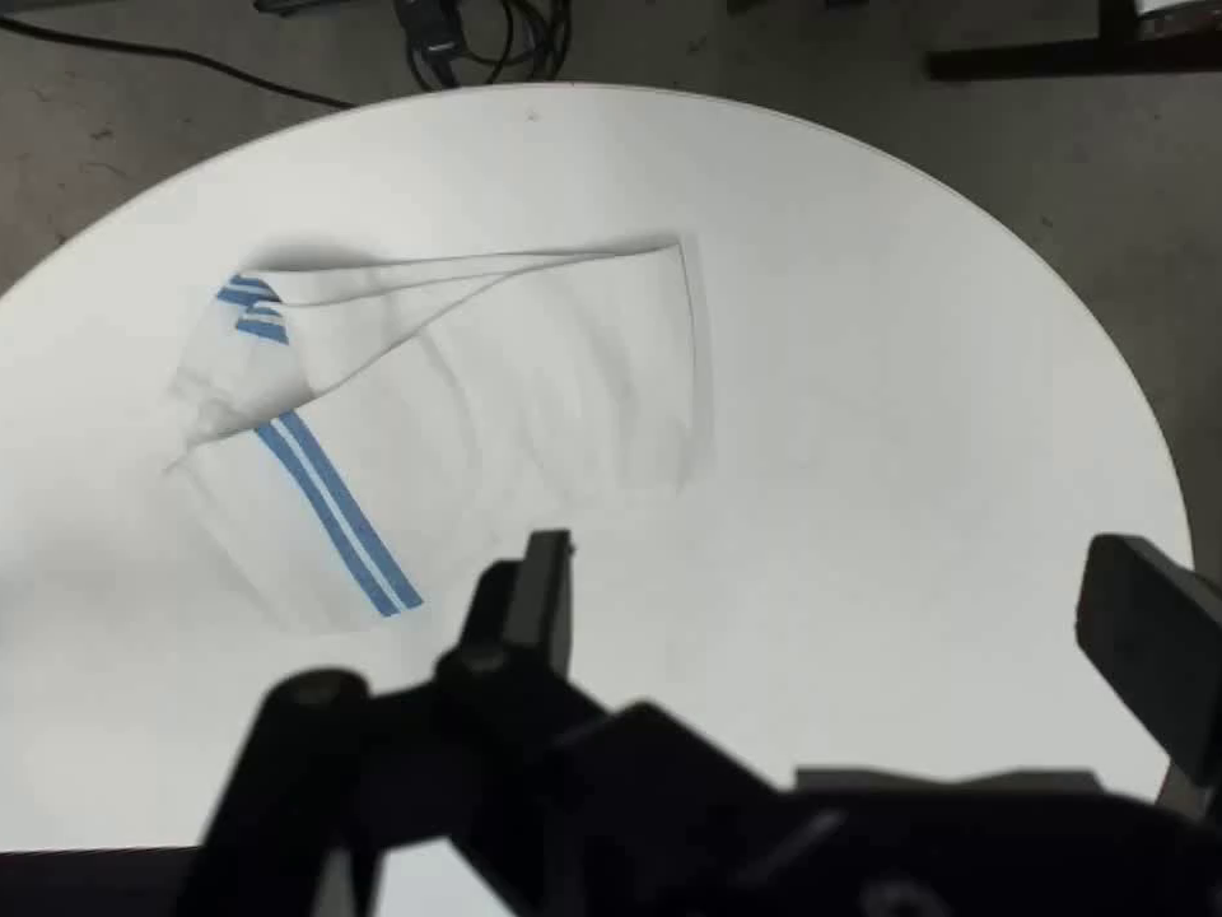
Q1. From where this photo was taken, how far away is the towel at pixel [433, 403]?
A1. 505 millimeters

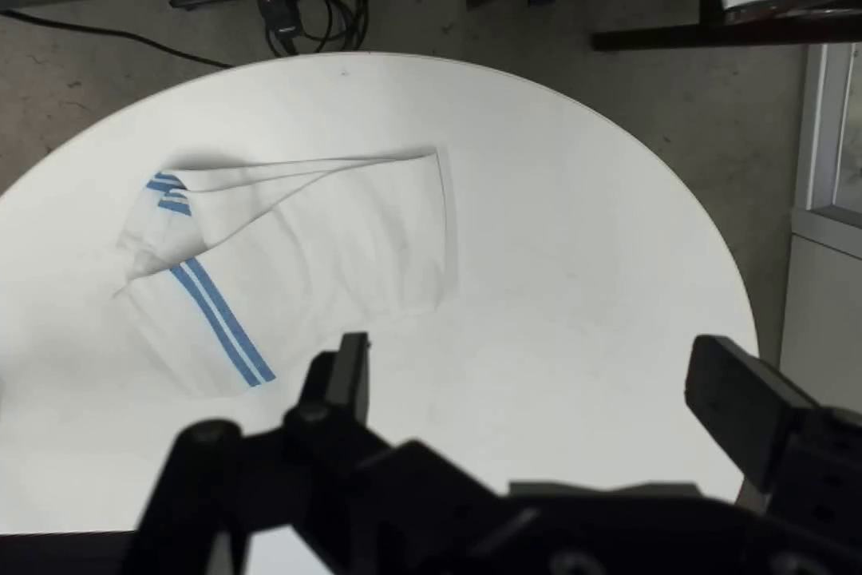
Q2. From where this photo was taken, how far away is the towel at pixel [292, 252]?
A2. 507 millimeters

